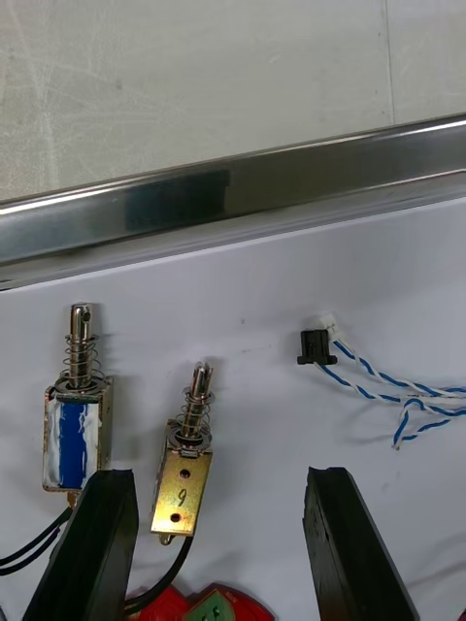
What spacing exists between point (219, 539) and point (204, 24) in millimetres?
161

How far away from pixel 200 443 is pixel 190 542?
0.128ft

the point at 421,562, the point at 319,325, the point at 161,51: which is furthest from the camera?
the point at 421,562

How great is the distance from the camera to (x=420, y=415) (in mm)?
133

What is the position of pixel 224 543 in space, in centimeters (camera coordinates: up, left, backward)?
(-8.7, 0.0, -13.5)

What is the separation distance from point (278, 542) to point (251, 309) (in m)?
0.090

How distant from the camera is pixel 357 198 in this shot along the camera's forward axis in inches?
3.50

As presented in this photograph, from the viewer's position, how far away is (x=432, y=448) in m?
0.138

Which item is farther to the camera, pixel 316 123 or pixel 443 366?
pixel 443 366

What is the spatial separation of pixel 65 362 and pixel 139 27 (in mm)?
92

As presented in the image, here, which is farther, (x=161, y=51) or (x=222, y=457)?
(x=222, y=457)

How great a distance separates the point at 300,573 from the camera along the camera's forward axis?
14.4cm

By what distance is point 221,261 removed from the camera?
0.363ft

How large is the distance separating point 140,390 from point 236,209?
0.215 ft

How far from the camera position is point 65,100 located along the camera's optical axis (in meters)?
0.098

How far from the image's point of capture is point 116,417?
118 mm

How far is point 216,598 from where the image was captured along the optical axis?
13.4cm

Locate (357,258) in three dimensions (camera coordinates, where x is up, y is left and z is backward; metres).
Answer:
(0.013, -0.041, -0.116)

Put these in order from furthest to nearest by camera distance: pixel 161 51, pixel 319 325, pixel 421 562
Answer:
pixel 421 562 → pixel 319 325 → pixel 161 51

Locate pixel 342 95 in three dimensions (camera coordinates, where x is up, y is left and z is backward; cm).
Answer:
(5.8, -3.3, -10.7)

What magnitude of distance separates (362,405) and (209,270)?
2.76 inches

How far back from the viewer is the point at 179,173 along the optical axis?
0.255 feet
